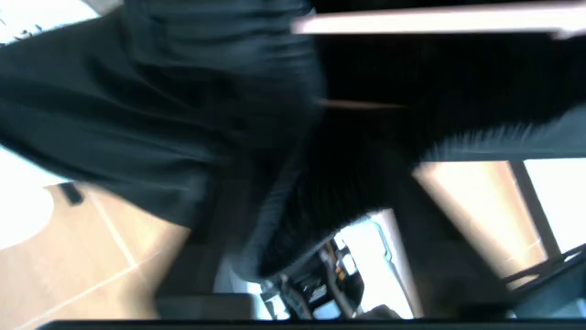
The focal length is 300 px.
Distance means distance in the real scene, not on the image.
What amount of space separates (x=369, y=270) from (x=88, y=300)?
3.577 ft

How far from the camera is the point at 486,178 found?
1.411m

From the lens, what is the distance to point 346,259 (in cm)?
104.3

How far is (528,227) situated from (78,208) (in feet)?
6.627

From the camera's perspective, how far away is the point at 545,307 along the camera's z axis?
0.351 meters

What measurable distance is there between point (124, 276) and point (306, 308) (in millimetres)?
742

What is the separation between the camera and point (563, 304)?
355 millimetres

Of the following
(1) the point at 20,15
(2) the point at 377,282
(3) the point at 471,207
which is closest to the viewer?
(1) the point at 20,15

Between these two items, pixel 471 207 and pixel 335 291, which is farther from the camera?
pixel 471 207

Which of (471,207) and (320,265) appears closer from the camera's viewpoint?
(320,265)

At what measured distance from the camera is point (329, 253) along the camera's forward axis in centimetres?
105.1

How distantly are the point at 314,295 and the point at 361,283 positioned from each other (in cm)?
16.7

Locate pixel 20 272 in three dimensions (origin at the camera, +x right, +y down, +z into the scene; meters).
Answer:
(-1.039, 0.425, 1.150)

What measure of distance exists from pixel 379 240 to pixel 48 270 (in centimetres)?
126.8

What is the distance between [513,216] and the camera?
55.83 inches

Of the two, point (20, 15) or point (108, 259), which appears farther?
point (108, 259)

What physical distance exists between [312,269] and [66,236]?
977 mm

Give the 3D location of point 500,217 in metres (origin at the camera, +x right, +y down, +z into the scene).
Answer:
(1.007, 0.260, 1.409)

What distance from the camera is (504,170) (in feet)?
4.680

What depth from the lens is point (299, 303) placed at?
1009mm

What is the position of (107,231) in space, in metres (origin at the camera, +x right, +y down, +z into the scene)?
(-0.729, 0.274, 1.193)

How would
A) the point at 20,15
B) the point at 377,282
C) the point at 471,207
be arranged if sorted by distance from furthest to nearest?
the point at 471,207 → the point at 377,282 → the point at 20,15

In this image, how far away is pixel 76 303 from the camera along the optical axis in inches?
45.78
